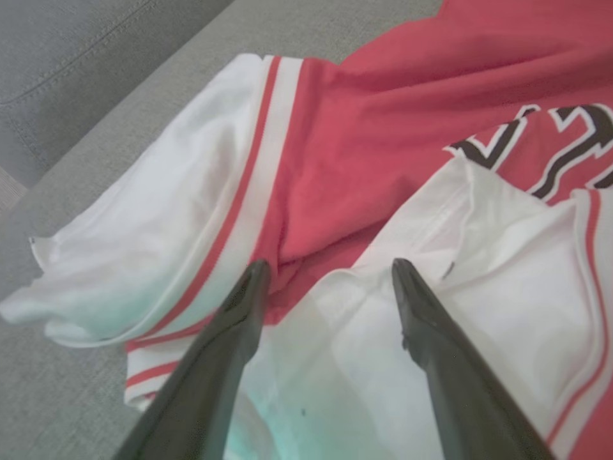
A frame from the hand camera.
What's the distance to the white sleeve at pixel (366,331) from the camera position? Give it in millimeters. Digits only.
96

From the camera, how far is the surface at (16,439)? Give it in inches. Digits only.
5

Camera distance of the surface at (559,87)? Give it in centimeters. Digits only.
13

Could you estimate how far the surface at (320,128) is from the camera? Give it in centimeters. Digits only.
14

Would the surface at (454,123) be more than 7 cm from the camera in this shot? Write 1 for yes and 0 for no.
1

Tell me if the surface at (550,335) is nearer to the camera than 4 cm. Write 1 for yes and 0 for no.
0

